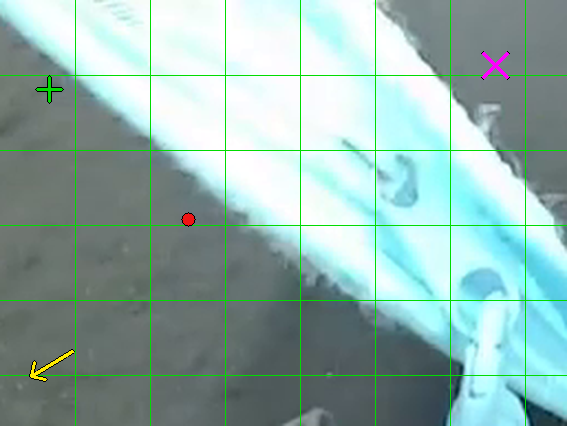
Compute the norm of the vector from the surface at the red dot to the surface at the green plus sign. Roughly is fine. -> 10 centimeters
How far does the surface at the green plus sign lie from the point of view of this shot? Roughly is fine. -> 39 centimeters
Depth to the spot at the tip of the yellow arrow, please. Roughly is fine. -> 29 centimeters
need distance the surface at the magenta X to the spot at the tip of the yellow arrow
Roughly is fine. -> 21 centimeters
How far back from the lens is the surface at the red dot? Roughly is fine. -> 33 centimeters
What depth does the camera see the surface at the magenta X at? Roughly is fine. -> 39 centimeters
